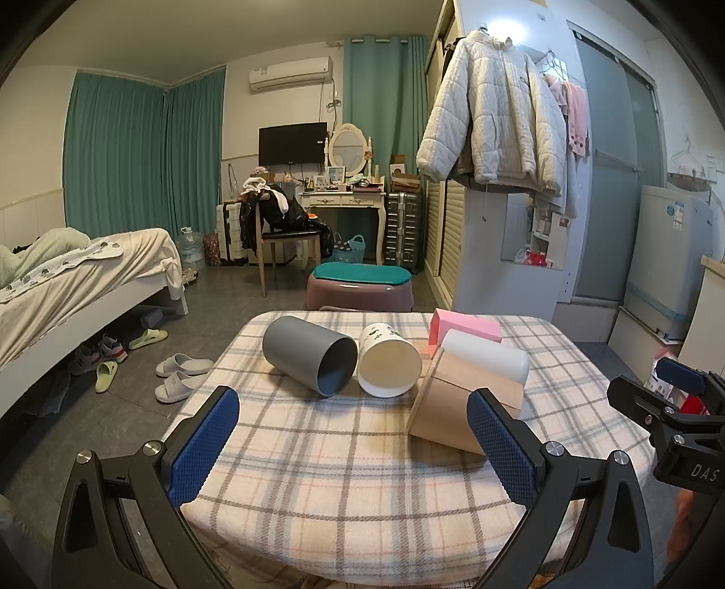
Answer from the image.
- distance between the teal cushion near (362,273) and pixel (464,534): 0.78 metres.
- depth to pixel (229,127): 2.45 metres.
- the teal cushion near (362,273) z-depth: 0.87 metres.
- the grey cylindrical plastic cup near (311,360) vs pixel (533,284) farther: Pixel (533,284).
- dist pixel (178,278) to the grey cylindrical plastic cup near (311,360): 1.58 metres.
